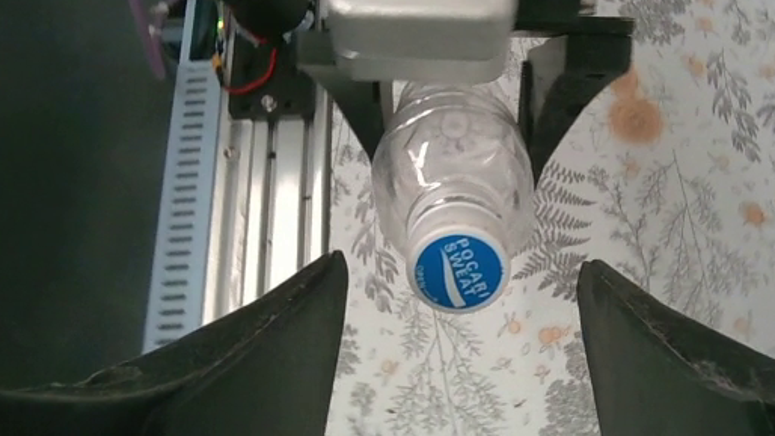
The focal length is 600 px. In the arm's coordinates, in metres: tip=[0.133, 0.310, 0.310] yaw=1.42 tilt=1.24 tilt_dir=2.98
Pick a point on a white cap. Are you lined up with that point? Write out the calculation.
White cap: at (457, 258)
Where the gripper would land, going straight down: (461, 288)
Gap right in the picture ≈ -0.001 m
Gap up in the picture ≈ 0.008 m
Picture right, in the arm's axes = (cos(yaw), sin(yaw)) = (cos(1.42), sin(1.42)) = (0.150, 0.989)
Picture up, in the arm's axes = (-sin(yaw), cos(yaw)) = (-0.989, 0.150)
Move = gap right × picture right + gap up × picture up = -0.001 × (0.150, 0.989) + 0.008 × (-0.989, 0.150) = (-0.008, 0.000) m
Goal = tip + move = (0.133, 0.310) + (-0.008, 0.000) = (0.125, 0.310) m
Distance to move = √((-0.008)² + 0.000²) = 0.008 m
Lined up (within 0.02 m)? 0.008 < 0.02, so yes
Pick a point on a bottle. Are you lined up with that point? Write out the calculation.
Bottle: at (451, 163)
Where the gripper would land, going straight down: (461, 288)
Gap right in the picture ≈ -0.004 m
Gap up in the picture ≈ 0.045 m
Picture right, in the arm's axes = (cos(yaw), sin(yaw)) = (cos(1.42), sin(1.42)) = (0.150, 0.989)
Picture up, in the arm's axes = (-sin(yaw), cos(yaw)) = (-0.989, 0.150)
Move = gap right × picture right + gap up × picture up = -0.004 × (0.150, 0.989) + 0.045 × (-0.989, 0.150) = (-0.045, 0.003) m
Goal = tip + move = (0.133, 0.310) + (-0.045, 0.003) = (0.088, 0.313) m
Distance to move = √((-0.045)² + 0.003²) = 0.045 m
Lined up (within 0.02 m)? 0.045 ≥ 0.02, so no
